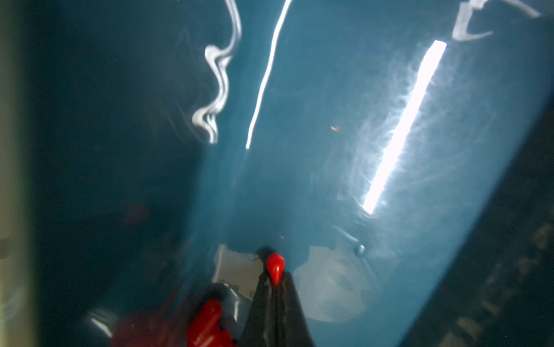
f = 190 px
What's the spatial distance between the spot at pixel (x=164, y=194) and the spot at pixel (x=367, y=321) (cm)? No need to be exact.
12 centimeters.

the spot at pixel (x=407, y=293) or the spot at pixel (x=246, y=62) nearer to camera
The spot at pixel (x=246, y=62).

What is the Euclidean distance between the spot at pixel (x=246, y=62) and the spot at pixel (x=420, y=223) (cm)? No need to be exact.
10 centimeters.

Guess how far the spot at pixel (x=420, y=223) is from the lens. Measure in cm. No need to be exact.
9 centimeters.

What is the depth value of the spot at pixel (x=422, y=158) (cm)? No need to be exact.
8 centimeters.

